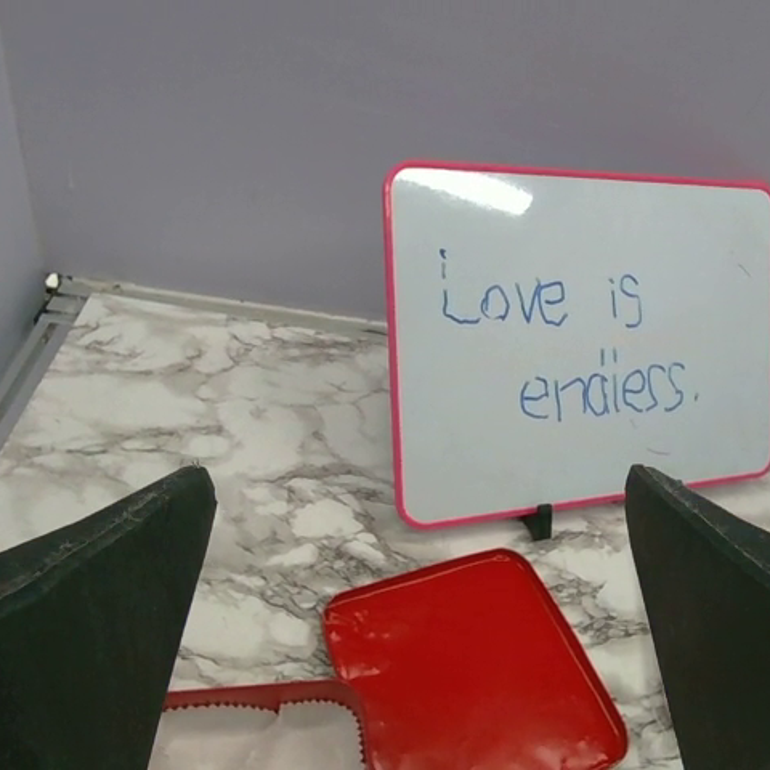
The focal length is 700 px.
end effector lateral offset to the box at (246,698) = 12 cm to the left
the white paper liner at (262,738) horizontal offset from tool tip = 11 cm to the left
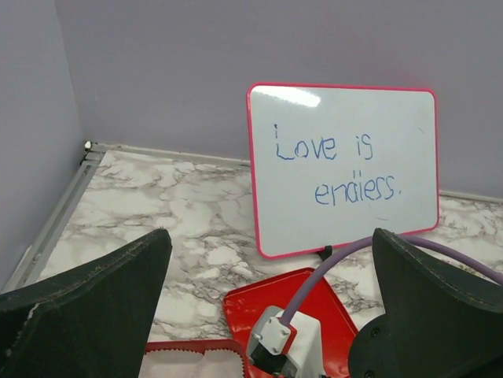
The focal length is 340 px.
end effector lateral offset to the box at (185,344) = 13 cm to the left
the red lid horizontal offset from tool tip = 5 cm to the left
